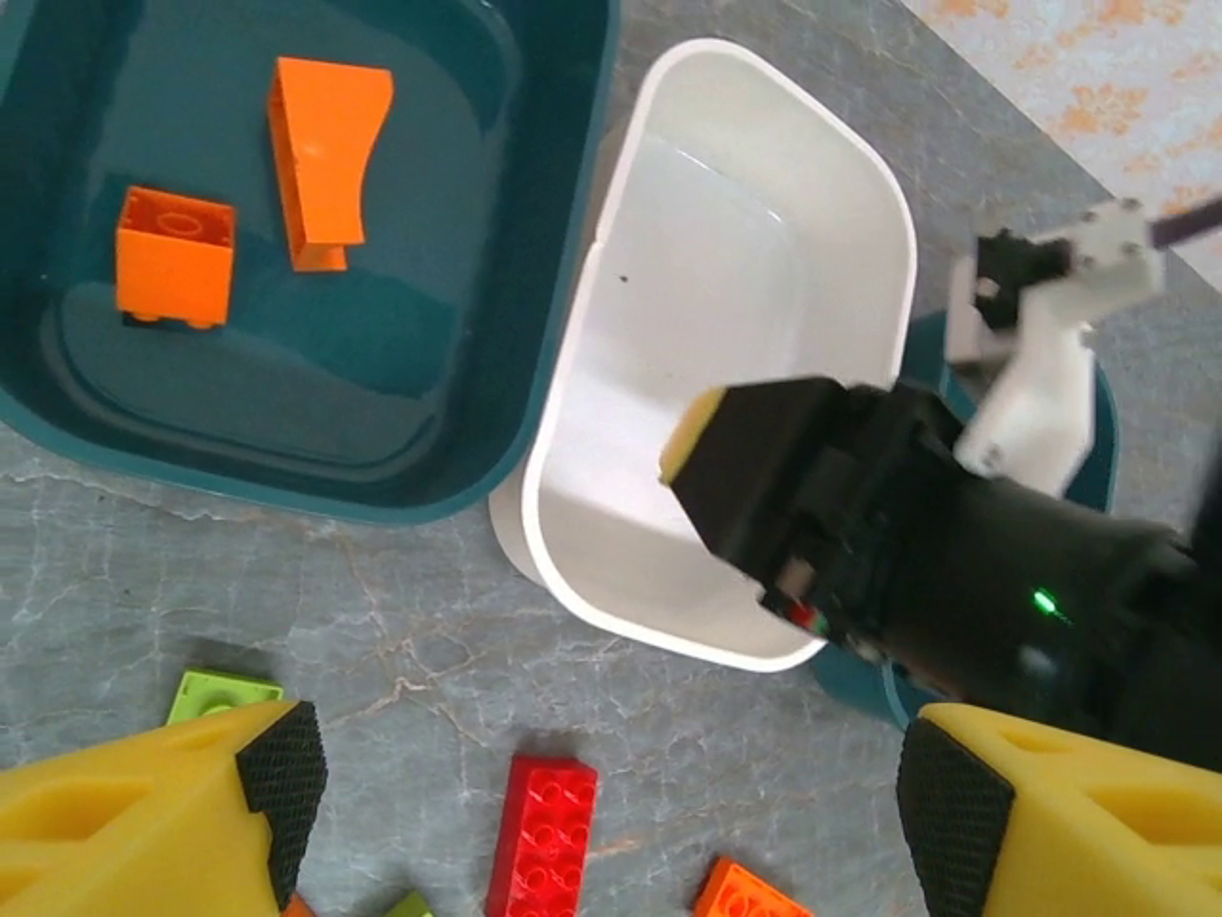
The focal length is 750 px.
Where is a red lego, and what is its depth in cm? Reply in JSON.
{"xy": [545, 833], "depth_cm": 29.4}
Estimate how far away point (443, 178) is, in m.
0.309
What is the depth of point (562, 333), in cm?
26.1
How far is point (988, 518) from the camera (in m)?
0.177
